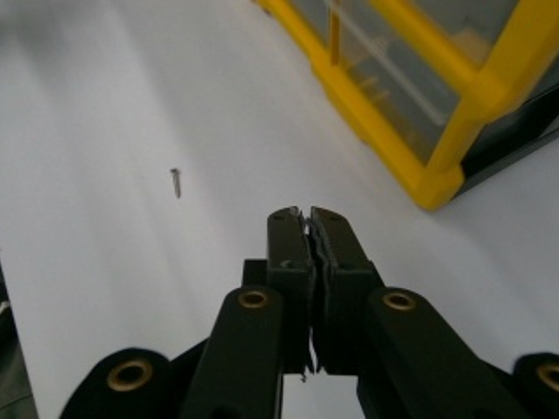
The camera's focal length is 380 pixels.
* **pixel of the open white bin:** Open white bin not found.
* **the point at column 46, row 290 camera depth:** 28.1 centimeters.
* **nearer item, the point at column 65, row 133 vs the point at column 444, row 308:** The point at column 444, row 308.
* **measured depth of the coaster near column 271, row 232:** Not in this picture.
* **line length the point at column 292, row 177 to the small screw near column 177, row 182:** 9.3 centimeters.
